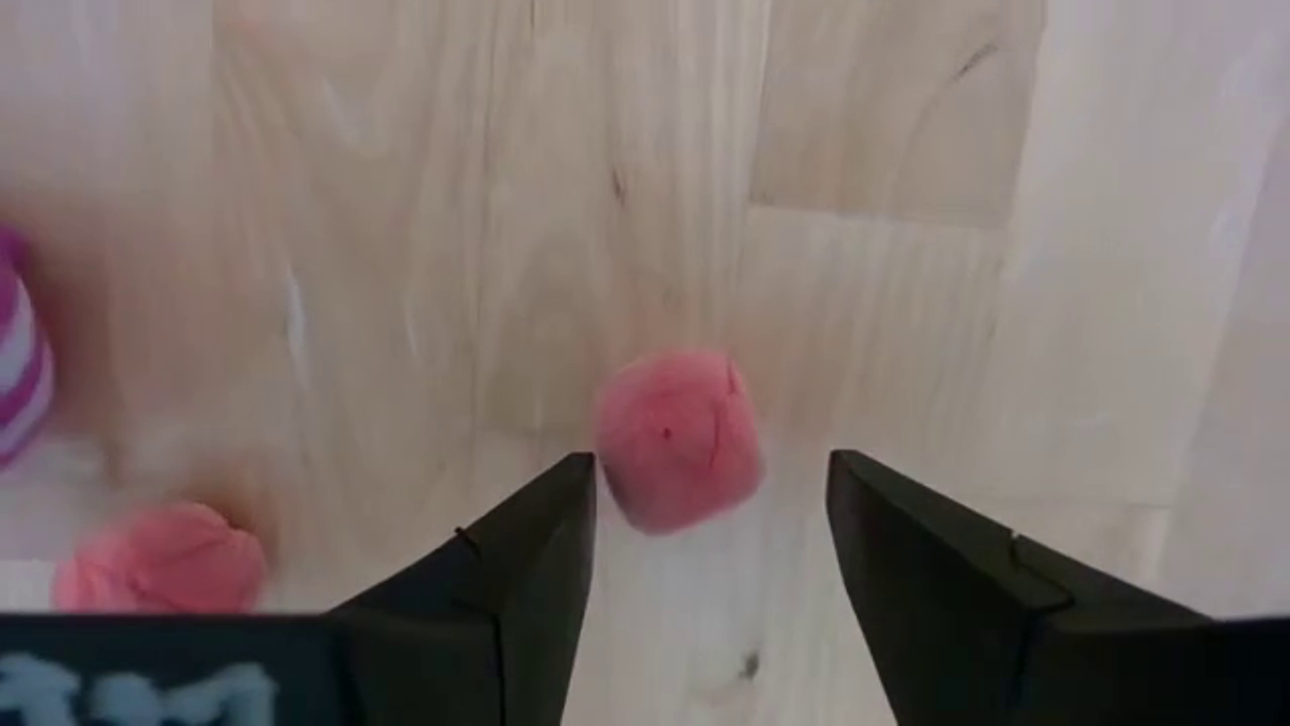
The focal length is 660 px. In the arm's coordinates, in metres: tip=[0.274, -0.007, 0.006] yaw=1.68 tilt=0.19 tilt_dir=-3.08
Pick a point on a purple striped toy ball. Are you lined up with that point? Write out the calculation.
Purple striped toy ball: at (25, 343)
Spot straight below the gripper: (709, 471)
Offset right in the image: about -0.104 m
Offset up in the image: about 0.022 m
Image right, in the arm's axes = (cos(yaw), sin(yaw)) = (cos(1.68), sin(1.68)) = (-0.109, 0.994)
Image up, in the arm's axes = (-sin(yaw), cos(yaw)) = (-0.994, -0.109)
Move = offset right * image right + offset up * image up = -0.104 * (-0.109, 0.994) + 0.022 * (-0.994, -0.109) = (-0.011, -0.106) m
Target = tip + move = (0.274, -0.007) + (-0.011, -0.106) = (0.263, -0.113) m
Length of the move = sqrt((-0.011)^2 + (-0.106)^2) = 0.107 m
Lined up (within 0.02 m)? 0.107 >= 0.02, so no
